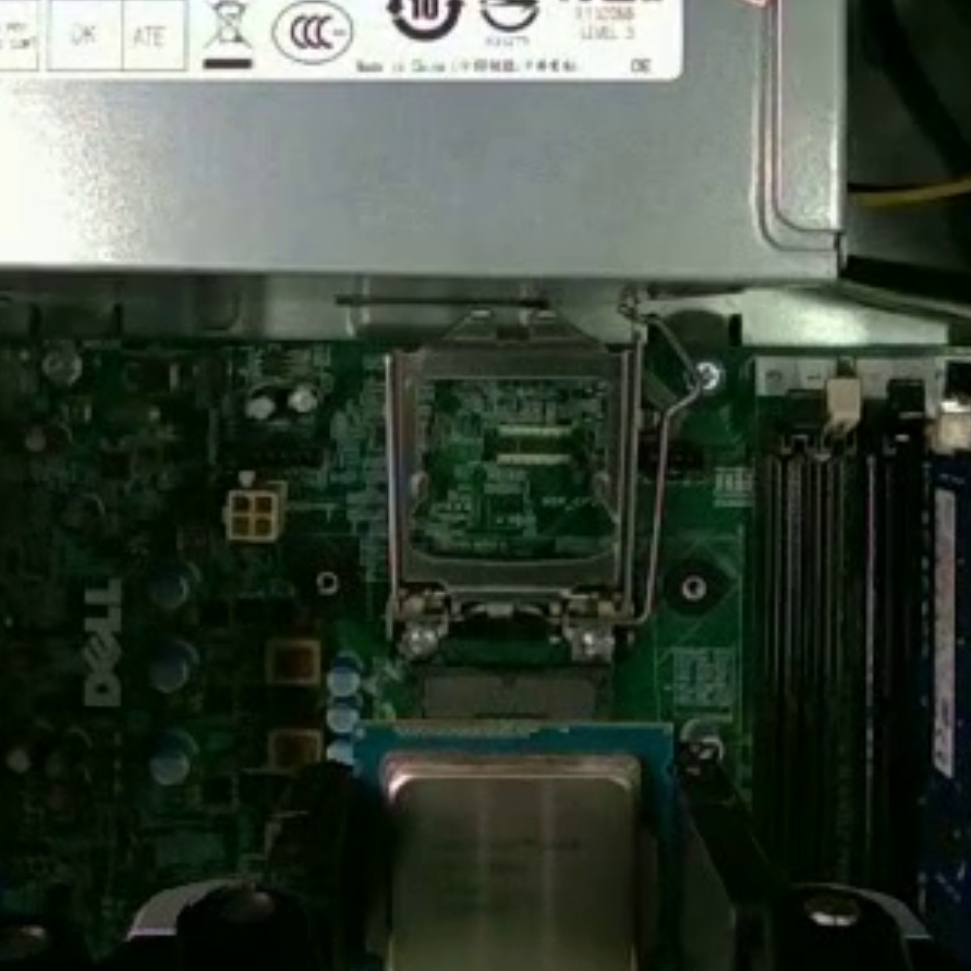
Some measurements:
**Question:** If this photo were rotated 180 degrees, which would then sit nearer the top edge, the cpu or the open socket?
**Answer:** the cpu

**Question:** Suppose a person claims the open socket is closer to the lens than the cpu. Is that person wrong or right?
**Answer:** wrong

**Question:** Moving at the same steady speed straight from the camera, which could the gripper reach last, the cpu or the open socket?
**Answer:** the open socket

